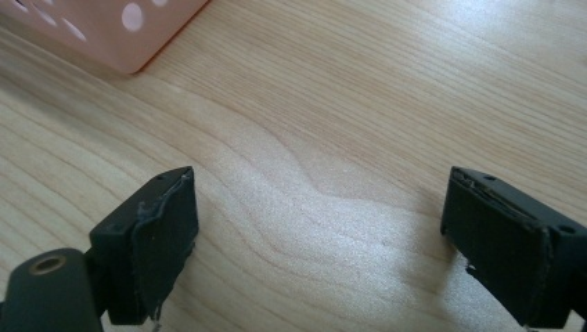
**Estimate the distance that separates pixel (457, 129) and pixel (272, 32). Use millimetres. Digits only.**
89

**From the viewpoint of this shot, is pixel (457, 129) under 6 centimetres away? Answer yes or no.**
No.

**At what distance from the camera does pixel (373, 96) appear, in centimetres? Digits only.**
12.2

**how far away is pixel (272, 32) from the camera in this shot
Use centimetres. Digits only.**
13.6

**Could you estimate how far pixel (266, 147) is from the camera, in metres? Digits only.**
0.114

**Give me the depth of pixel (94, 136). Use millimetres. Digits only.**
117

